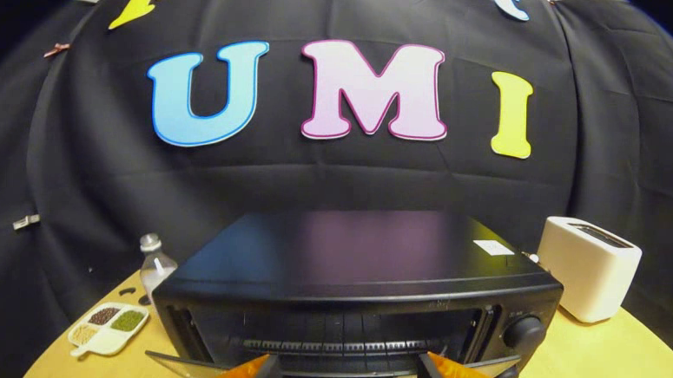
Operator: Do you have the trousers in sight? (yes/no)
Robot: no
Operator: Could you tell me how far apart the spot at 434,185 and the black toaster oven near 357,288 really are?
Robot: 58.0 centimetres
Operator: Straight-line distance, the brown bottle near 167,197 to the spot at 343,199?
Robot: not in the image
